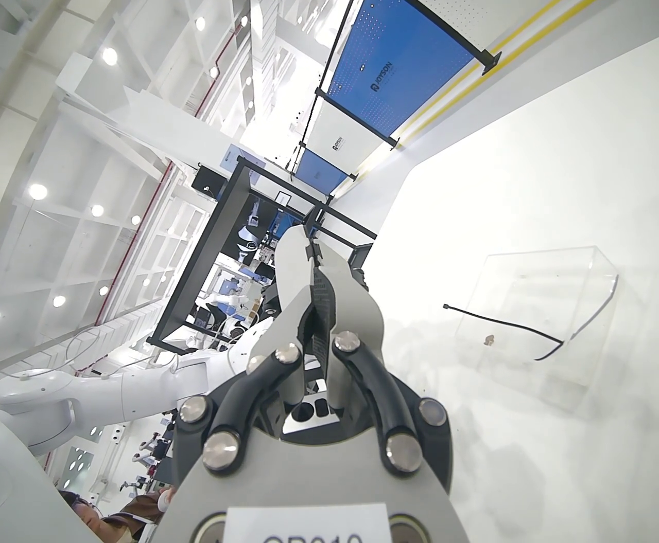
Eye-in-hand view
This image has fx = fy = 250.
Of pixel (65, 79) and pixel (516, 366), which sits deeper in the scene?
Pixel (65, 79), it's more distant.

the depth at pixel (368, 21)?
Around 1547 mm.

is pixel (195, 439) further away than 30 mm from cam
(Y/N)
Y.

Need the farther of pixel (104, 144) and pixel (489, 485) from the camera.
That would be pixel (104, 144).

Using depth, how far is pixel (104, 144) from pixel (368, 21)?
About 3720 mm.

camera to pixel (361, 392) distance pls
It's 73 mm away.

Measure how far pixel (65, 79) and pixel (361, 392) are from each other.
approx 4067 mm

